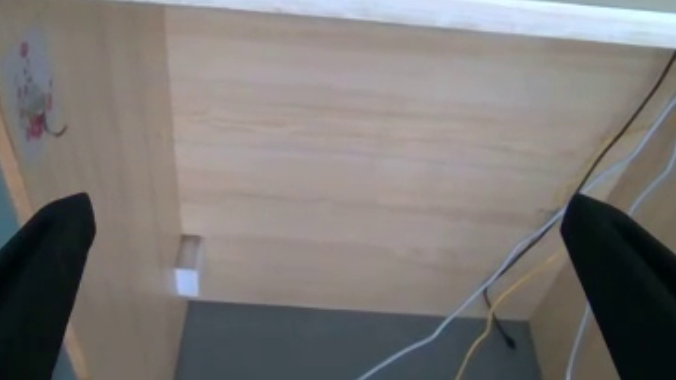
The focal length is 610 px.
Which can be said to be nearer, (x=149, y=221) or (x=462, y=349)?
(x=149, y=221)

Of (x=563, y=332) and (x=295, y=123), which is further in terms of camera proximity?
(x=563, y=332)

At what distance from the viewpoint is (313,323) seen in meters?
1.349

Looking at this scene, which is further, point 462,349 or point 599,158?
point 462,349

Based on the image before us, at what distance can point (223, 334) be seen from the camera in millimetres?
1301

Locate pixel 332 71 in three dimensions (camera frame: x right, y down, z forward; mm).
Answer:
(-9, -178, 959)

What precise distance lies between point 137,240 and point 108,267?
0.480ft

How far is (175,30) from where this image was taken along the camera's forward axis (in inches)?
35.44

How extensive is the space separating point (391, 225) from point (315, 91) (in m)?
0.338

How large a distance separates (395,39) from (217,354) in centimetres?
73.8

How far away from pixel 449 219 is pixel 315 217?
25.3cm

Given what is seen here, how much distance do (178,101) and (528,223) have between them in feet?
2.247

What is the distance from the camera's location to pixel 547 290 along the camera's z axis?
1.345 metres

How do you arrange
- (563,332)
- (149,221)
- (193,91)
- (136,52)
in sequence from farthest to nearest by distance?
(563,332)
(193,91)
(149,221)
(136,52)

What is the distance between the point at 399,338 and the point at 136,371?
26.23 inches

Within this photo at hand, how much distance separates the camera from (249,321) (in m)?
1.332

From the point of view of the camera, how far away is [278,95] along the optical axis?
38.76 inches

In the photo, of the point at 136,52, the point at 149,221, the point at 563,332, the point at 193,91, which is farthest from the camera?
the point at 563,332

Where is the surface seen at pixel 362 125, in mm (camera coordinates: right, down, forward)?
(39, -103, 1029)

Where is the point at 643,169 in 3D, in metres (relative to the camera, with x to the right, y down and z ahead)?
(0.502, -0.030, 1.067)

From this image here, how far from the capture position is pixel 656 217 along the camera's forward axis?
103.1cm

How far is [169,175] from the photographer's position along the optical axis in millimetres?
1001

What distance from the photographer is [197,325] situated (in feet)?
4.282
